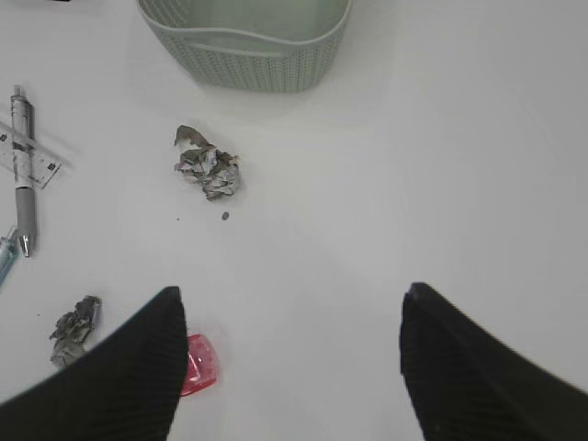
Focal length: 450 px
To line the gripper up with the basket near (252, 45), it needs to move 2 cm left.
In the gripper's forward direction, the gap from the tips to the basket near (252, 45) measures 22 cm.
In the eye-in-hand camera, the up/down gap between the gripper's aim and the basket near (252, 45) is 4 cm up.
